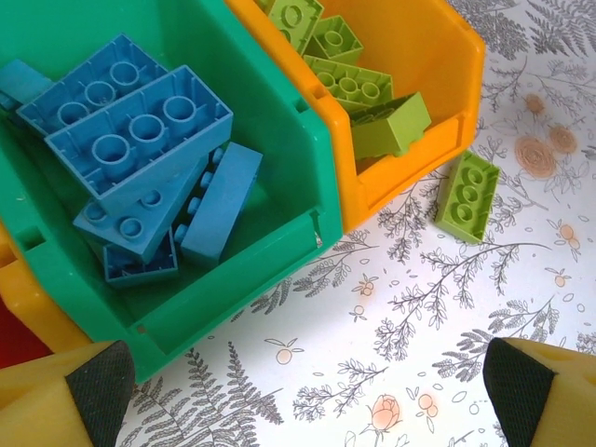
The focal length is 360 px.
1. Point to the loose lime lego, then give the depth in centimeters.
(467, 196), 25.6 cm
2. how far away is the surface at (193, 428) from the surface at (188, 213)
Approximately 10.8 cm.
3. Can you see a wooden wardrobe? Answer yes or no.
No.
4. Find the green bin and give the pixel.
(279, 140)
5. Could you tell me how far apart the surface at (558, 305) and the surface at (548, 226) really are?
Approximately 6.0 cm.
